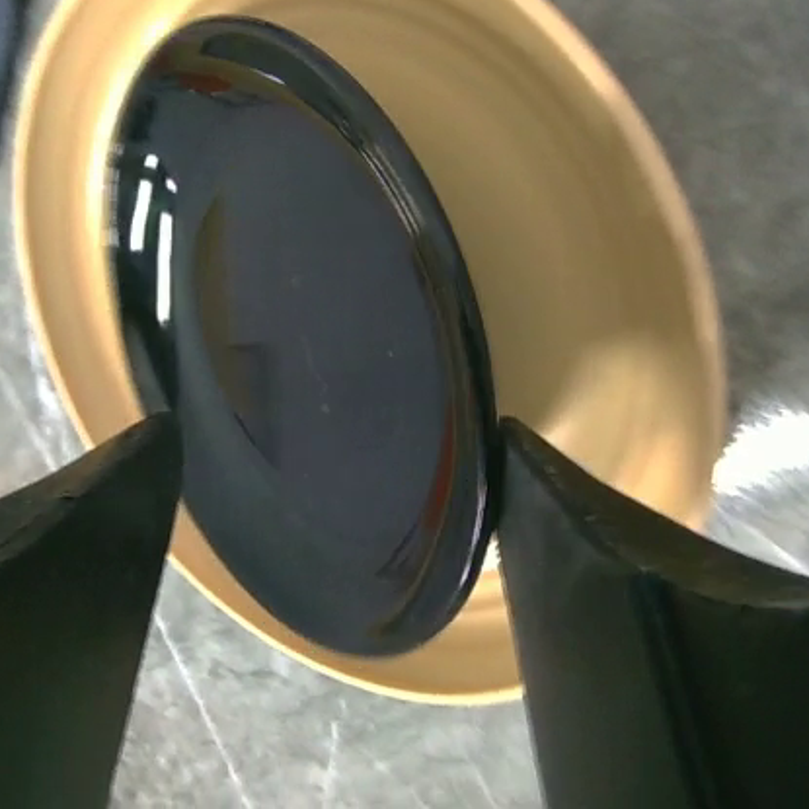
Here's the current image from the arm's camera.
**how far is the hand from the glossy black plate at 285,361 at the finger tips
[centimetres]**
2.4 centimetres

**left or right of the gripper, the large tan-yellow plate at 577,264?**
right

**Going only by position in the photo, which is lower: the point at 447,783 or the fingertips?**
the point at 447,783

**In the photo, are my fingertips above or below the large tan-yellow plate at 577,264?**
below

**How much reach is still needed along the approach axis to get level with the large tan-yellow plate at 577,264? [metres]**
0.033 metres

